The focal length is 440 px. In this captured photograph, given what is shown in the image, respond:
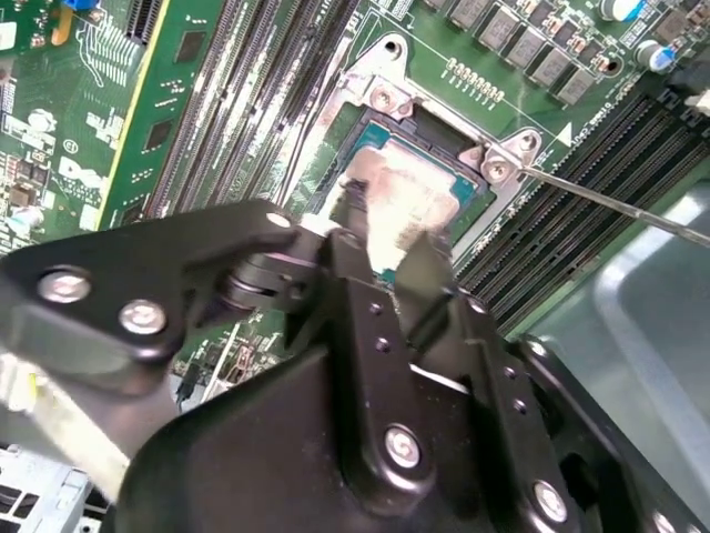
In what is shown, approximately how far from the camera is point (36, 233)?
7.15 inches

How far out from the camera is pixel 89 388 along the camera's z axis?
2.40 inches

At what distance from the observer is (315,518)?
0.06 metres

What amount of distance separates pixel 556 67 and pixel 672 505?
115 millimetres

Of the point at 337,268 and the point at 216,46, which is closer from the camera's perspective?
the point at 337,268

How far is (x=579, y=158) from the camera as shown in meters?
0.15

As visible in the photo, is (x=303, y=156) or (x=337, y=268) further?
(x=303, y=156)

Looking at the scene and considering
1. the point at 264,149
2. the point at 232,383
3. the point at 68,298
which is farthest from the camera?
the point at 232,383

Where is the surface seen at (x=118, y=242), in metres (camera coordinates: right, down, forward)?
(-0.041, -0.004, 0.076)

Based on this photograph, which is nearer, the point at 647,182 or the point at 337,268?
the point at 337,268

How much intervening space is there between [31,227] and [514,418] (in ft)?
0.63

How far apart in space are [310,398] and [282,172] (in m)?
0.11

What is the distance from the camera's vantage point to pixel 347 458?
0.06m

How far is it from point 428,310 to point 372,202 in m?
0.06

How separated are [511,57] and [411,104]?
0.108 feet

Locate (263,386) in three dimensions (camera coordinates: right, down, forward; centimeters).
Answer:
(-1.4, 1.9, 6.9)

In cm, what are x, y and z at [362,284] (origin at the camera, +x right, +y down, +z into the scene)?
(0.2, 0.4, 9.3)

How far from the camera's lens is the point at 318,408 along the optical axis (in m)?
0.07

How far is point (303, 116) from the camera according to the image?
0.15m

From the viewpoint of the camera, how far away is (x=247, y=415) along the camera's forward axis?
62 mm

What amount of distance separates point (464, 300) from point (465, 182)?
5.3 cm

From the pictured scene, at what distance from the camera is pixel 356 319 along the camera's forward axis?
82 millimetres

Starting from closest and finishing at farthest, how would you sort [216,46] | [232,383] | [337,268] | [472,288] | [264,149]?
[337,268] → [216,46] → [264,149] → [472,288] → [232,383]
